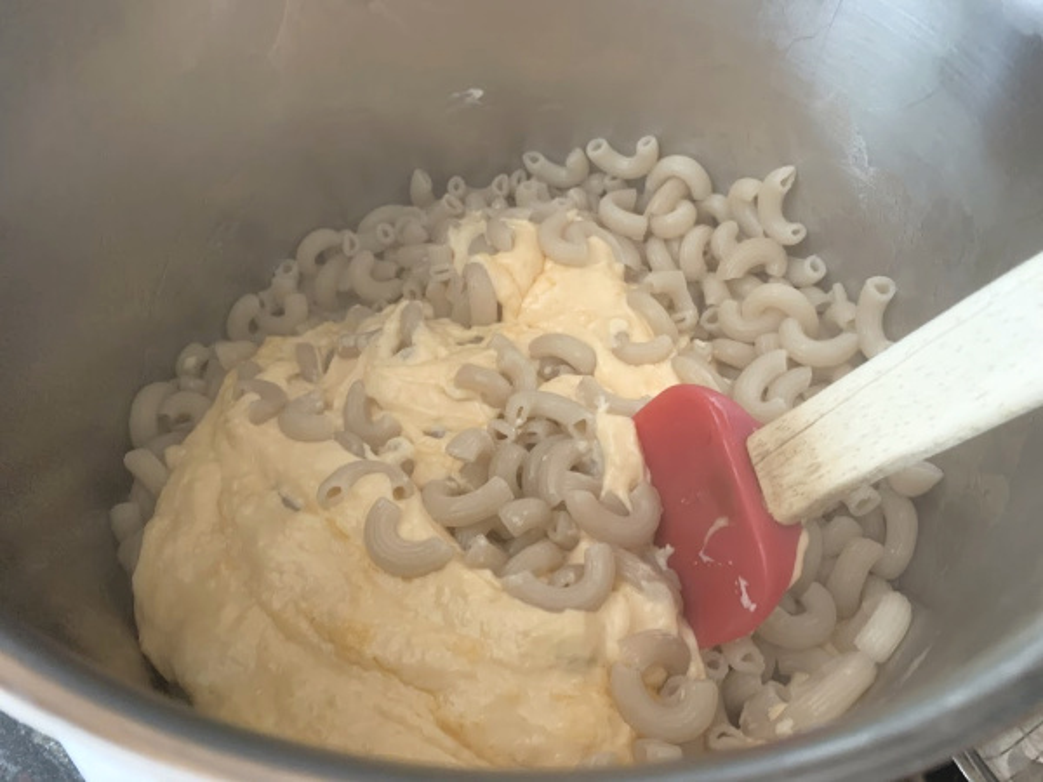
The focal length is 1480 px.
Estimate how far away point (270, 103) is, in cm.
48.6
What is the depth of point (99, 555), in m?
0.444
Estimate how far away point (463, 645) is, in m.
0.414
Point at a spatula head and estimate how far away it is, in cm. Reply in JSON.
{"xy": [715, 511], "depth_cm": 42.9}
